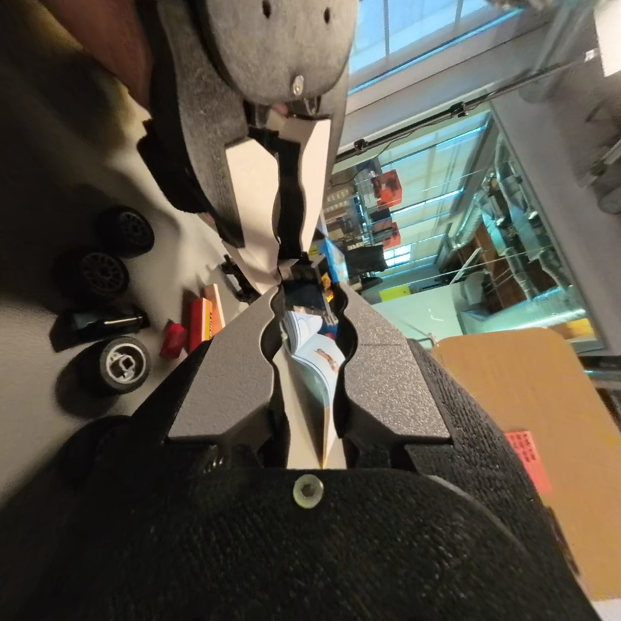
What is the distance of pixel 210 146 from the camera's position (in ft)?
0.272

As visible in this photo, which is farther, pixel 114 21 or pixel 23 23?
pixel 23 23

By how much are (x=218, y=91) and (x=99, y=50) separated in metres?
0.048

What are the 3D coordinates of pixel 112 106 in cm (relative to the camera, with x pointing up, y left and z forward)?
(10.0, 9.7, 12.8)

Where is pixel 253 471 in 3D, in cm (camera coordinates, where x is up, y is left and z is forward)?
(-3.3, 1.2, 5.3)

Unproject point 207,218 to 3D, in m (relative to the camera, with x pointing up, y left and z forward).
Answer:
(0.050, 0.055, 0.140)

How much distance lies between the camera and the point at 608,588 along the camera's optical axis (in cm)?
31.5

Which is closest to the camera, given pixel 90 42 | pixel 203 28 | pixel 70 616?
pixel 70 616

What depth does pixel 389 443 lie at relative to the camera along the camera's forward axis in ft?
0.208

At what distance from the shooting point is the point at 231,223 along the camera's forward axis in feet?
0.345

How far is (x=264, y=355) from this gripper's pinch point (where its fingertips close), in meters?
0.068

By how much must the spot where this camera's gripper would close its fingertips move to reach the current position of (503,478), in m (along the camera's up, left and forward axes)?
(-0.049, -0.041, -0.098)

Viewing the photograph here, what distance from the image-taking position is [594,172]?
2.216 m

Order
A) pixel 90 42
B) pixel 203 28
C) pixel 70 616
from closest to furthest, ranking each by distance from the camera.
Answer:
1. pixel 70 616
2. pixel 203 28
3. pixel 90 42

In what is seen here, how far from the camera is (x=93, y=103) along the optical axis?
118 mm

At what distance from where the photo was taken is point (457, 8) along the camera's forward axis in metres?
2.472

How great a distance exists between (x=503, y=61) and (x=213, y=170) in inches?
163.86

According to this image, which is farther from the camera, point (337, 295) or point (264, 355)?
point (337, 295)

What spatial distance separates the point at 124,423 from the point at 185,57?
0.114m

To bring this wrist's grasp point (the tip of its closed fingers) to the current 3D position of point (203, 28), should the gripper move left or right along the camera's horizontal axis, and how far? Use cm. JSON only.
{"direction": "left", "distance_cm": 2.6}

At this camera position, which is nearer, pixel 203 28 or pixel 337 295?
pixel 203 28

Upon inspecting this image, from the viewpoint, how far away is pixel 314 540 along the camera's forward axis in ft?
0.144

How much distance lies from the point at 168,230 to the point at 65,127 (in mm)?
53

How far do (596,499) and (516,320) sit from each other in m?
5.056

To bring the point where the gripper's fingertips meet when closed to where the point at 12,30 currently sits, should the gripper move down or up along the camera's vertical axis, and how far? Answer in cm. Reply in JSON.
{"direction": "up", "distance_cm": 8.7}

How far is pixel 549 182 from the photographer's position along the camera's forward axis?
98.10 inches

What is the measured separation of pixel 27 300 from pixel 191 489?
79mm
